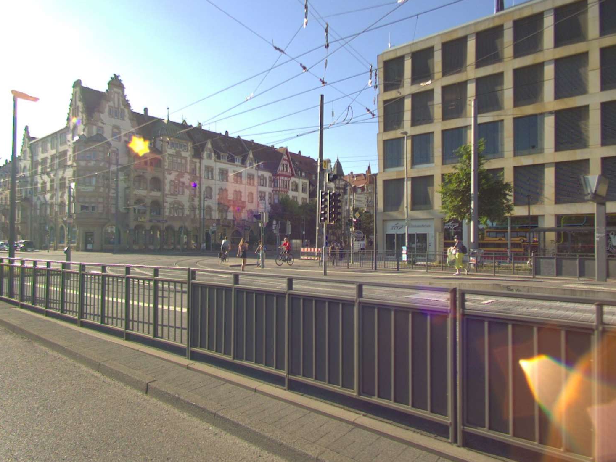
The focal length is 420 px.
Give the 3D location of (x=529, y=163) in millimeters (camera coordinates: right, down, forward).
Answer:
(16501, -4896, 32601)

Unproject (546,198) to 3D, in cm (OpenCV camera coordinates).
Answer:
(1737, -233, 3188)

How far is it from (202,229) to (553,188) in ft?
148

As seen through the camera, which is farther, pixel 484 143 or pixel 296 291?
pixel 484 143

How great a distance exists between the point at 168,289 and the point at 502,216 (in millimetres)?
21465

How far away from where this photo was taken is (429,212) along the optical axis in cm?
3722

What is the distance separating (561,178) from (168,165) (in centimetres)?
5281

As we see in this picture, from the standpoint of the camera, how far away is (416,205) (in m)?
38.3

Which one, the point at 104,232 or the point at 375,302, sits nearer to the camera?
the point at 375,302

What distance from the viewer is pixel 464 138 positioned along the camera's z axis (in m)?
35.8

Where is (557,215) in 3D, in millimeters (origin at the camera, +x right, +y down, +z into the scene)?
(17983, -1117, 31610)

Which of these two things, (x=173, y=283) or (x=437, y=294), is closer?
(x=437, y=294)

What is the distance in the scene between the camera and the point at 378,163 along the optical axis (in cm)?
4050

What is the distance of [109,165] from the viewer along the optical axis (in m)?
59.4

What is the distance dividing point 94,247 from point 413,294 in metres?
55.6

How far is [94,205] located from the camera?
187 feet

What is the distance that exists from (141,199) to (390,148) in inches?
1539

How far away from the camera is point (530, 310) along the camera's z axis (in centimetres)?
1014

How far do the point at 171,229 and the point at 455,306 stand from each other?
200 ft

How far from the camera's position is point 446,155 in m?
36.8

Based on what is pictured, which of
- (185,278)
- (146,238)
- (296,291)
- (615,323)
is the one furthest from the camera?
(146,238)

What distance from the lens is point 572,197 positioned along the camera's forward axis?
102 feet

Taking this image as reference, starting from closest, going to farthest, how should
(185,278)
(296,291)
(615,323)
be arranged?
(615,323)
(296,291)
(185,278)
